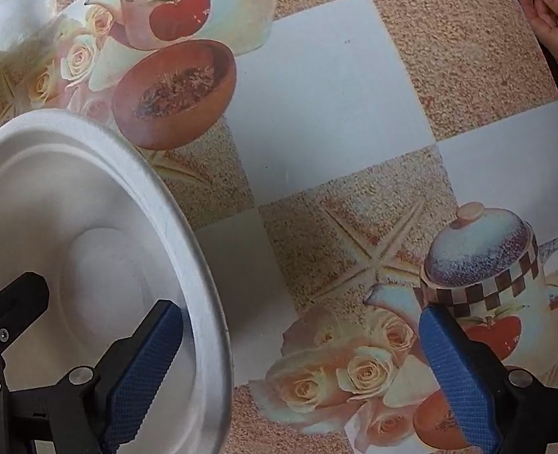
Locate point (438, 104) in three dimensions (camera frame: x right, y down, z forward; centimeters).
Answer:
(5.5, -4.2, 10.6)

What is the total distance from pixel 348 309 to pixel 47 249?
0.12 m

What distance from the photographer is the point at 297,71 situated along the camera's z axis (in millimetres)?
112

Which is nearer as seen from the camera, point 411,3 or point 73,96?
point 411,3

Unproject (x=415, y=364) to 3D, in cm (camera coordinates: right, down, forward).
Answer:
(5.0, 5.2, 11.6)

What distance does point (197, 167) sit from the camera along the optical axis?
120 millimetres

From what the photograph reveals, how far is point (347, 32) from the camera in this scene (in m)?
0.11

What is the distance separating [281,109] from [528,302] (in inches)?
4.62

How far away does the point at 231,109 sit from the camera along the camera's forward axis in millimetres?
116

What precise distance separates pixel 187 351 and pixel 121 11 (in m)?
0.14

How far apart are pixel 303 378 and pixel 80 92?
147mm

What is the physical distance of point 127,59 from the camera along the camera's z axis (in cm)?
12.0

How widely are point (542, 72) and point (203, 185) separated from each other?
0.14 m

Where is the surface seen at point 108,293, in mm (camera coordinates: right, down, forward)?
(-70, 28, 129)

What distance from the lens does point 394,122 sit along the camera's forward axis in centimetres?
10.9

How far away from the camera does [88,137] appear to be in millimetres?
77

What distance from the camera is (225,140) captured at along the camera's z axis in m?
0.12

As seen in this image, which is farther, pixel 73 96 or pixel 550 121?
pixel 73 96

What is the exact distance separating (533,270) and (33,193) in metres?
0.19

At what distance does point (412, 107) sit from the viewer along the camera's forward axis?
0.11 metres
